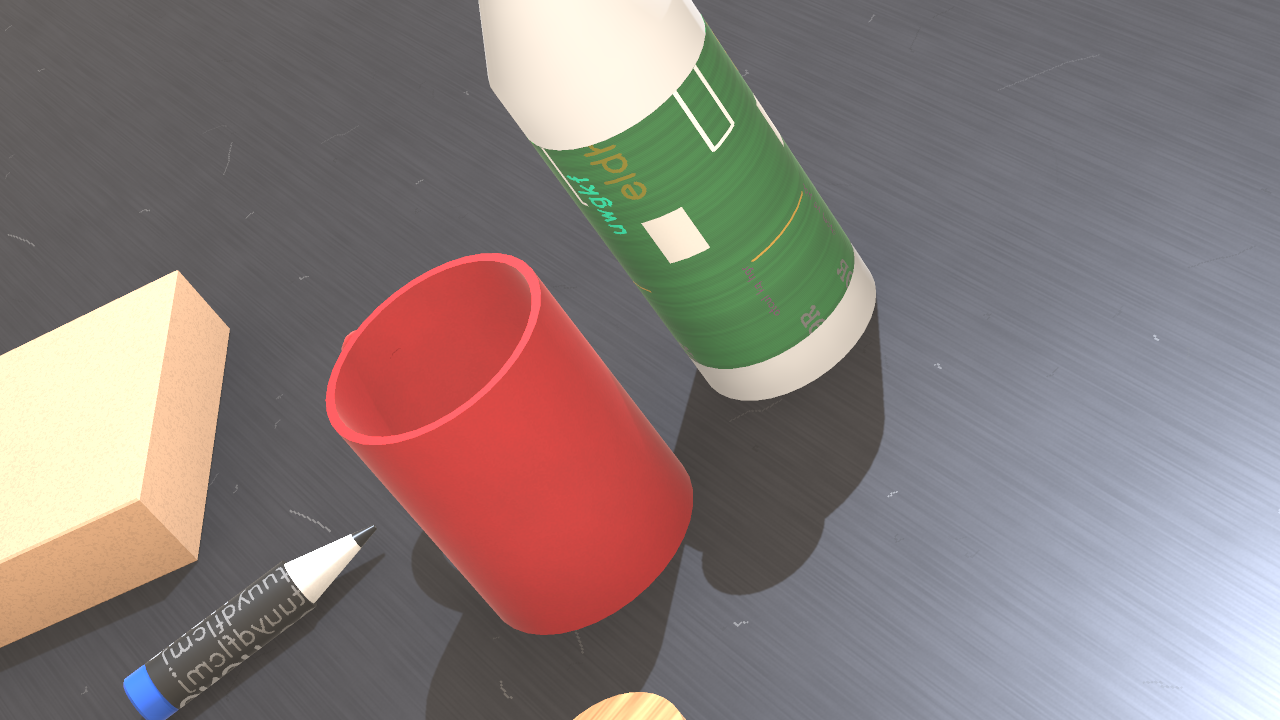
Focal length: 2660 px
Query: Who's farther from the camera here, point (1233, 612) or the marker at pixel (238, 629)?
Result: the marker at pixel (238, 629)
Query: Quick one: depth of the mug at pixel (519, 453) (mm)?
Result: 736 mm
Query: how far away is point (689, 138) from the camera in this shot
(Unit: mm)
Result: 745 mm
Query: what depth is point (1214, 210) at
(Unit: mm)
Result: 760 mm
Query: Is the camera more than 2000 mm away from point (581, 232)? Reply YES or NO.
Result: NO
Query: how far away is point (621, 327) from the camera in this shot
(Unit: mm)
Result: 868 mm
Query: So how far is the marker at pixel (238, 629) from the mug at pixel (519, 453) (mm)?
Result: 150 mm
